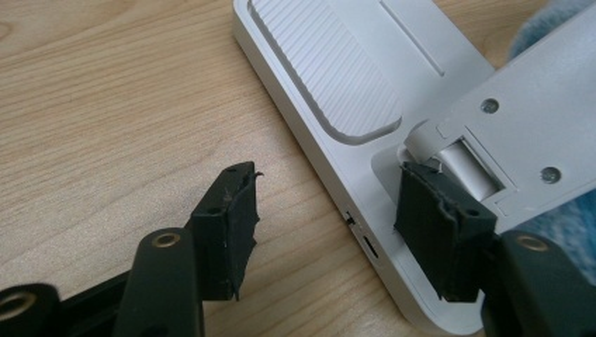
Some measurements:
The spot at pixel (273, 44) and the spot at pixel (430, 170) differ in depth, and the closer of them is the spot at pixel (430, 170).
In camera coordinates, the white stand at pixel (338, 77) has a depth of 11.5 centimeters.
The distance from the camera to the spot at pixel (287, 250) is 11.4 centimeters.
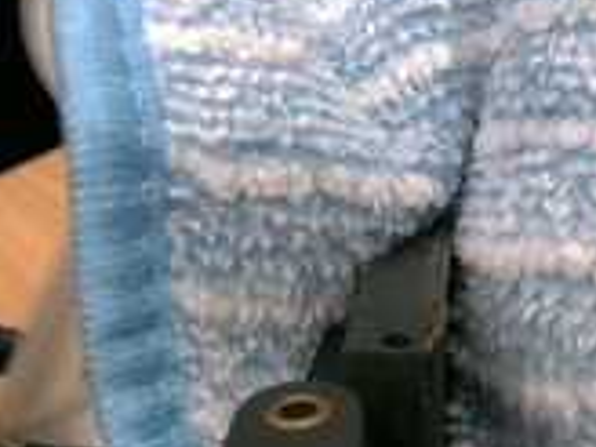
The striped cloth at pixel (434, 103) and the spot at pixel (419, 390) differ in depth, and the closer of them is the spot at pixel (419, 390).
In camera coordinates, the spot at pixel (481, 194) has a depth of 9.2 centimeters.
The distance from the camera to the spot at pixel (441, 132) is 9.7 centimeters.
